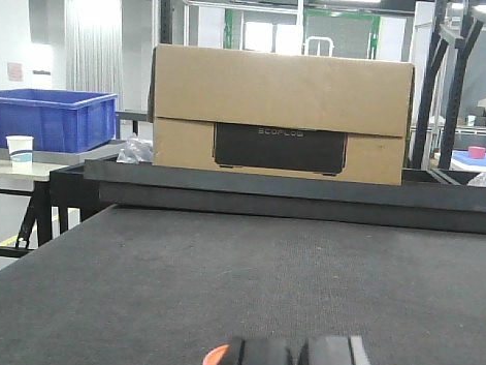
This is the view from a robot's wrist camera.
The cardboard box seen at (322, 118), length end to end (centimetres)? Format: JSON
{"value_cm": 46.2}
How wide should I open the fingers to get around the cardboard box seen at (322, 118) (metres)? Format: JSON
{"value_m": 0.204}
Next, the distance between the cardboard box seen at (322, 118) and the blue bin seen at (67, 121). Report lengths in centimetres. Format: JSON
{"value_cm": 83.1}
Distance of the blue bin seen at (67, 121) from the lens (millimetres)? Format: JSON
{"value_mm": 1403}
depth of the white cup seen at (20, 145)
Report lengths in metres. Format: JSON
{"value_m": 1.334}
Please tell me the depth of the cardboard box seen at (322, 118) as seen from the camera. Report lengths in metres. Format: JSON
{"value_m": 0.906}
